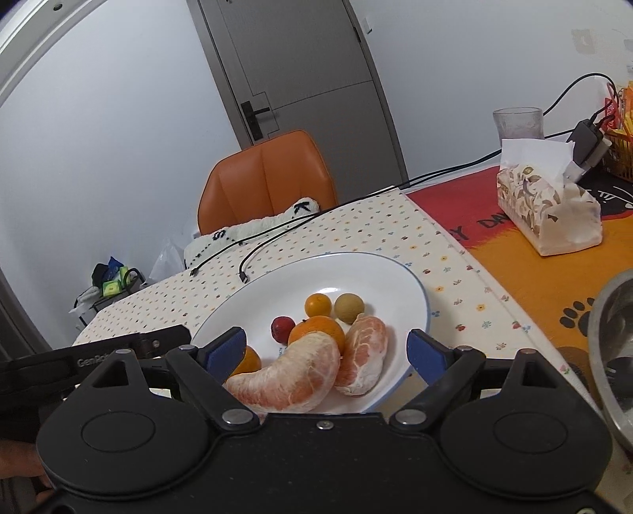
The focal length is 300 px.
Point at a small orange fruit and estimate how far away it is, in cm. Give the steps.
Position in the image: (317, 304)
Endpoints: (304, 305), (331, 304)
Span in pixels = sqrt((331 - 304)^2 + (305 - 304)^2) = 27 px
Real span: about 2.4 cm
Depth = focal length * real span / span in pixels = 300 * 2.4 / 27 = 26.7 cm
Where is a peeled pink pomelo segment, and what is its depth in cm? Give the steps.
Position in the image: (366, 341)
Endpoints: (344, 351), (383, 361)
Span in pixels = sqrt((383 - 344)^2 + (361 - 351)^2) = 40 px
Real span: about 2.7 cm
Depth = focal length * real span / span in pixels = 300 * 2.7 / 40 = 20.2 cm
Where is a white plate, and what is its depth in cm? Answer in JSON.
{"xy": [394, 295], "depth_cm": 23.3}
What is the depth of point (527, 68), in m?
0.49
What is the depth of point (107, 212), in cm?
153.8
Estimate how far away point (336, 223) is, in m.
0.47
